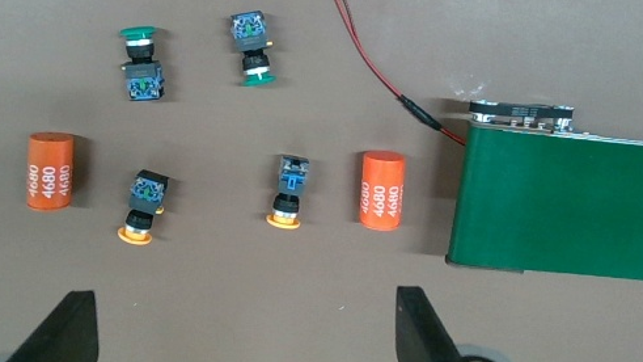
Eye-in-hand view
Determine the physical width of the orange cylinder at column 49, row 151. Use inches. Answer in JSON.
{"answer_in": 1.8}
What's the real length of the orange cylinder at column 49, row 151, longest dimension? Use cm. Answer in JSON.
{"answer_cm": 8.4}
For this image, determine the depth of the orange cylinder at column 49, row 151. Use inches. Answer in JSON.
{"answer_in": 21.5}
